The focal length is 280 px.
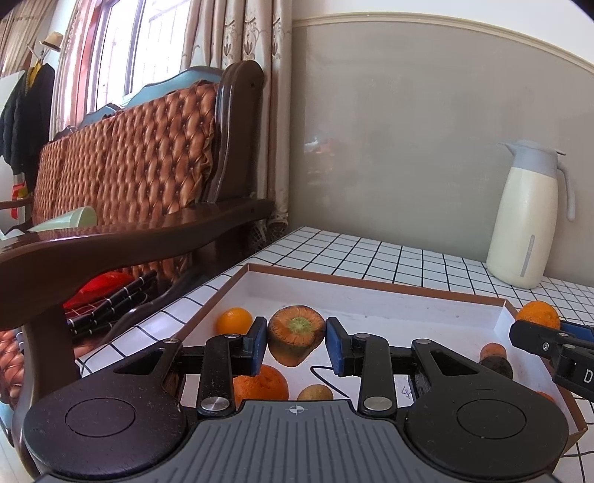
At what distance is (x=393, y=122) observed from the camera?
54.2cm

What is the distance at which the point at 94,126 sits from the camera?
2.453ft

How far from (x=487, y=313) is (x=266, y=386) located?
0.897ft

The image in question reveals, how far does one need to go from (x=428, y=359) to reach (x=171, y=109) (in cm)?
71.6

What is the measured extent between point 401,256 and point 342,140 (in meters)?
0.300

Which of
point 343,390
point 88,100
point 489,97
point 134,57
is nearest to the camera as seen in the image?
point 343,390

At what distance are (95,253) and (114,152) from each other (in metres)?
0.626

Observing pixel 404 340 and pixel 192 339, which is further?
pixel 404 340

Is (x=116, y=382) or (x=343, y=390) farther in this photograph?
(x=343, y=390)

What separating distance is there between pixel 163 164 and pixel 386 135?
515mm

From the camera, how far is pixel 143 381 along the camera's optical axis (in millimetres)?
64

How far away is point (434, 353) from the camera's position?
0.085m

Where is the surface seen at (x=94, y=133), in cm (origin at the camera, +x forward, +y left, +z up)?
(74.2, 74.2, 45.4)

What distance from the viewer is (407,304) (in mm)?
301

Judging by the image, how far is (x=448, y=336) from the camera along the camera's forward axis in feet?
0.899

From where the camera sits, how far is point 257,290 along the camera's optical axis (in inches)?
13.14

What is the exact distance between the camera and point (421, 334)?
11.00 inches

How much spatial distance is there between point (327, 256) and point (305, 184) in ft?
0.822

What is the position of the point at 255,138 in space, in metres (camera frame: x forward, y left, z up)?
(0.617, 0.099, 0.283)

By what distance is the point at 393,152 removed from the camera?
0.565m

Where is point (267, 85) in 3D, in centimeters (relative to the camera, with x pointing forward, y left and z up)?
(57.6, 7.2, 41.3)

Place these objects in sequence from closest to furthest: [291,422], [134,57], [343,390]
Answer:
[291,422]
[343,390]
[134,57]

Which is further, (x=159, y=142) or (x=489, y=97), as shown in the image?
(x=159, y=142)
